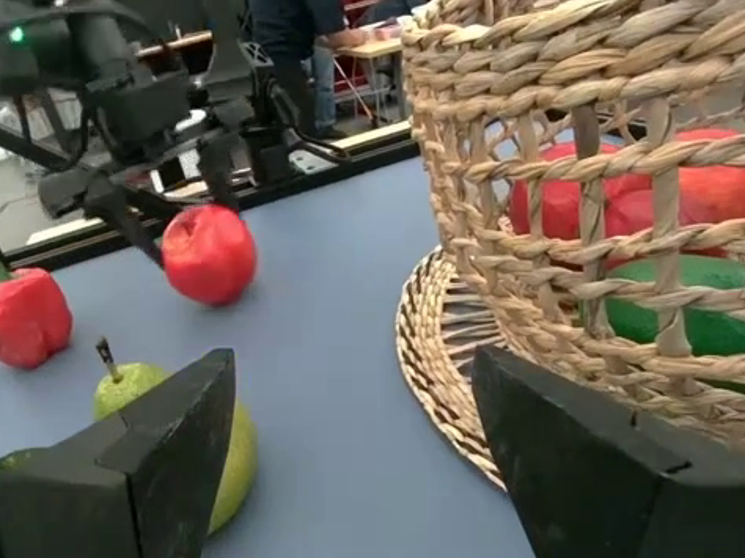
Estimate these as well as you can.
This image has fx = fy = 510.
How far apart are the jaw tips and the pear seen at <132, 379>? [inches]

5

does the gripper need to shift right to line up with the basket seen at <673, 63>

yep

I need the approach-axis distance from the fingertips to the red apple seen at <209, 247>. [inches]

11

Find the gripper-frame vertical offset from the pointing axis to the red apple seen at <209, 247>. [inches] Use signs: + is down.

2

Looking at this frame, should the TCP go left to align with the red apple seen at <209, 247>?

yep

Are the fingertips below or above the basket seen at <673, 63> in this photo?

below

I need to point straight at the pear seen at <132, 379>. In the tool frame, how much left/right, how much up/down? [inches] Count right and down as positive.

[-3, 2]

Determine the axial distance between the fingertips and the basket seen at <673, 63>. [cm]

5

